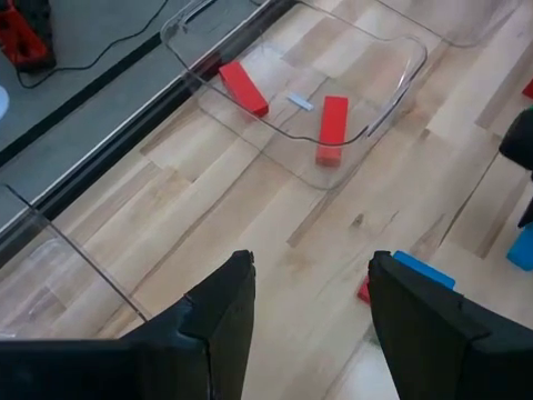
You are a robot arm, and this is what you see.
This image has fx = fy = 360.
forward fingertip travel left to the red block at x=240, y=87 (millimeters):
386
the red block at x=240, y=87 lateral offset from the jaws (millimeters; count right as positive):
-62
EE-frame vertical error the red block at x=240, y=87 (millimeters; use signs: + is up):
+38
